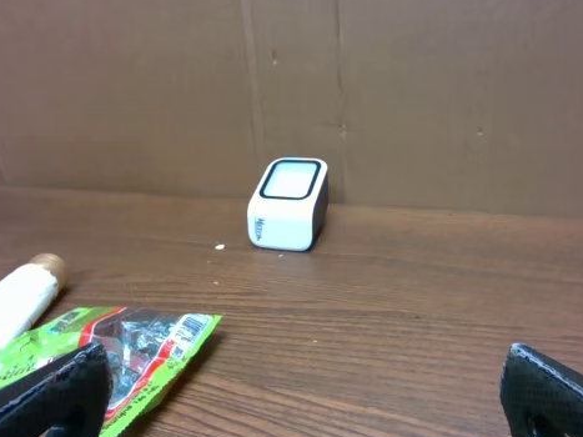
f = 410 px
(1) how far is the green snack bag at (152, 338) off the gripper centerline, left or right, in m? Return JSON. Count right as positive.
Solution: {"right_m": -0.133}
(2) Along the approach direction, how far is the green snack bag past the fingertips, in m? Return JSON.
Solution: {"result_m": 0.203}
